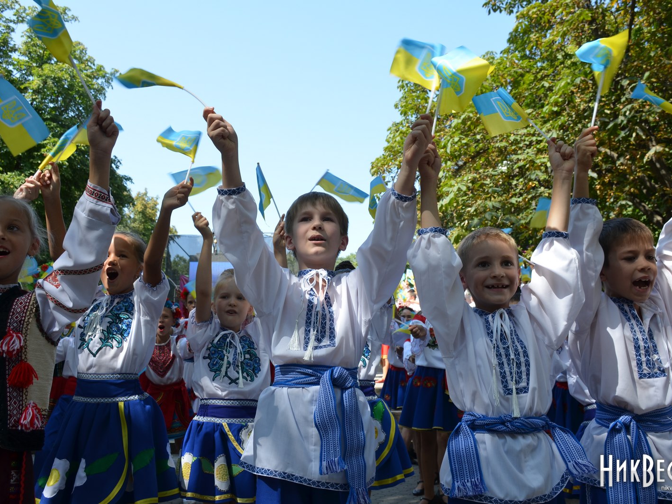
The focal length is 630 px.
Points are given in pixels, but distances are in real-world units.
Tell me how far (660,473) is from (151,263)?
2857 millimetres

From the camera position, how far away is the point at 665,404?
2.93m

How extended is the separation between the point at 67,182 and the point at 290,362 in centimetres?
1858

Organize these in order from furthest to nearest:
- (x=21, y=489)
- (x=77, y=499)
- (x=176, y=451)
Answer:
(x=176, y=451) → (x=77, y=499) → (x=21, y=489)

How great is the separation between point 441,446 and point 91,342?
325 centimetres

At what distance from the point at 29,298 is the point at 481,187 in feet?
30.8

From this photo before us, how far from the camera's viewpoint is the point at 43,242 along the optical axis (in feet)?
10.3

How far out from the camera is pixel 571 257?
2.78 m

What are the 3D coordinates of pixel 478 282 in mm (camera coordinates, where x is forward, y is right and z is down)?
(2885, 650, 140)

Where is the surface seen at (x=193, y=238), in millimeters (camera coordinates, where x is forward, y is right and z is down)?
(16392, -3678, -337)

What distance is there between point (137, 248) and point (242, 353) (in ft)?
3.35

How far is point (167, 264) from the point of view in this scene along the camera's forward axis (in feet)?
57.3

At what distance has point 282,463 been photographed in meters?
2.55

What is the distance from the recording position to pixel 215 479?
4171 millimetres

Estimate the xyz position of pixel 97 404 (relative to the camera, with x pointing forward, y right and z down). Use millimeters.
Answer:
(3803, -1423, 914)

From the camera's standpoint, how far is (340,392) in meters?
2.67

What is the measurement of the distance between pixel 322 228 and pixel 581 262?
47.8 inches

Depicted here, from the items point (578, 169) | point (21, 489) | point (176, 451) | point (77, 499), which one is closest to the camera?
point (21, 489)

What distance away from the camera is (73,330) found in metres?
4.76

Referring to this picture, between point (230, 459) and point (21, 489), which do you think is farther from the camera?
point (230, 459)

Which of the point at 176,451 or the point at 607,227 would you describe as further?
the point at 176,451

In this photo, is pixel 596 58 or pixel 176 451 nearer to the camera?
pixel 596 58

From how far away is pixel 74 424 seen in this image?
3.74 meters
